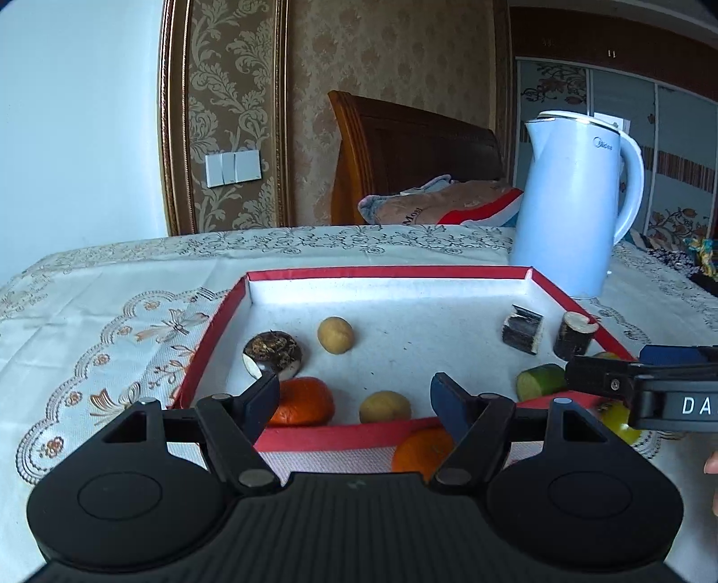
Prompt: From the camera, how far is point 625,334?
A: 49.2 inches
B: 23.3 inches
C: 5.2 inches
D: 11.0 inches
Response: D

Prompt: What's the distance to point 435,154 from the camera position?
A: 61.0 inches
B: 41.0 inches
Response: A

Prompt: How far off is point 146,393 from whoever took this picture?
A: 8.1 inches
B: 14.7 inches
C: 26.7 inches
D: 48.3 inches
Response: A

